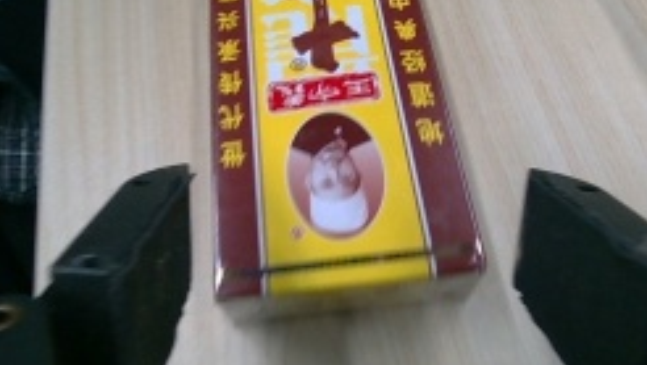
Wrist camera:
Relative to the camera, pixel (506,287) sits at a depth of 145 millimeters.
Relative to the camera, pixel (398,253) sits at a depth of 124 millimeters.
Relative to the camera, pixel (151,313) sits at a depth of 78 millimeters.
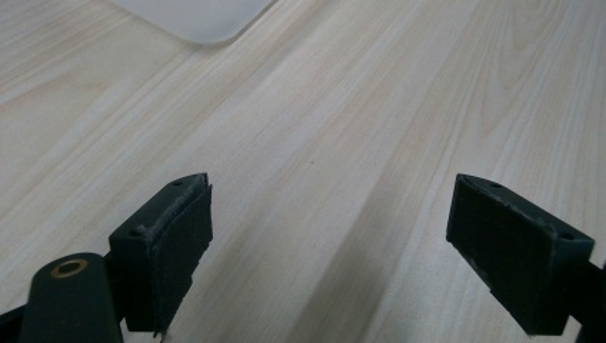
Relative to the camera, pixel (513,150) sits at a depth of 161 millimeters.
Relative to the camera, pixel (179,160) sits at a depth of 135 millimeters.
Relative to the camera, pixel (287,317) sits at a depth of 113 millimeters.
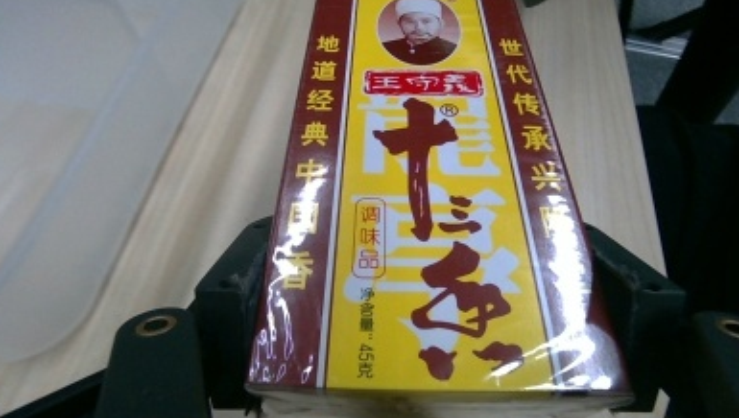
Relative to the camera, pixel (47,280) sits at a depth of 117 millimeters.
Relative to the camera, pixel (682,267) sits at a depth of 262 millimeters.
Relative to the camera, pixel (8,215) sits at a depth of 163 millimeters.
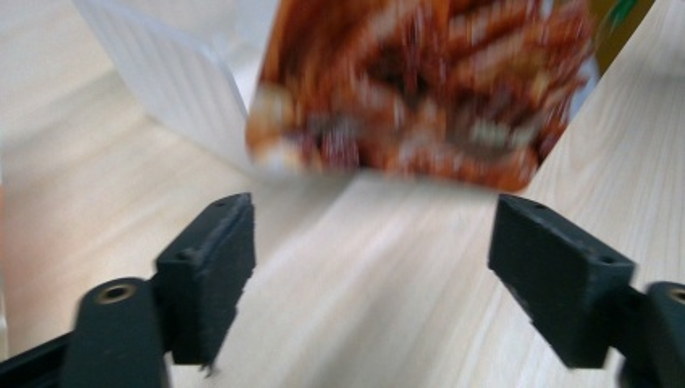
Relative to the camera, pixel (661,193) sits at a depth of 222 millimeters.
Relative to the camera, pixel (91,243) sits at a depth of 182 millimeters.
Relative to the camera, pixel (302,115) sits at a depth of 148 millimeters.
